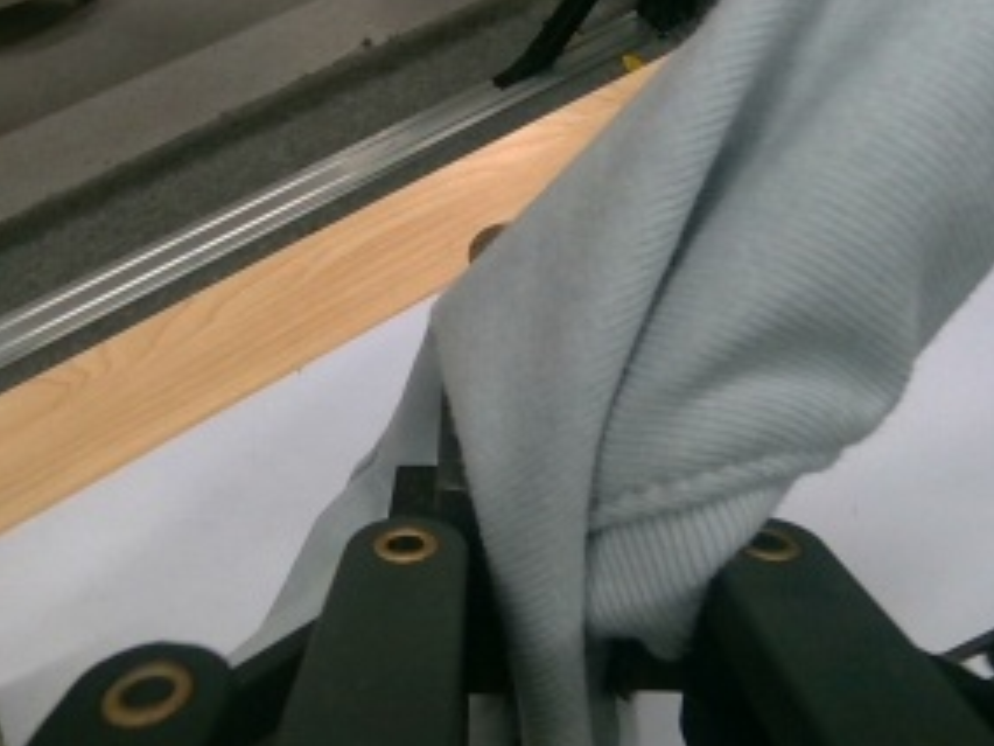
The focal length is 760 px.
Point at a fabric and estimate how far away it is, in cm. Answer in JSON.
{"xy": [687, 323], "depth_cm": 6.8}
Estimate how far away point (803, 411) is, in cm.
6.7
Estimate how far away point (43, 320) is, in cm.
117.5
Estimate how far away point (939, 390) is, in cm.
38.6
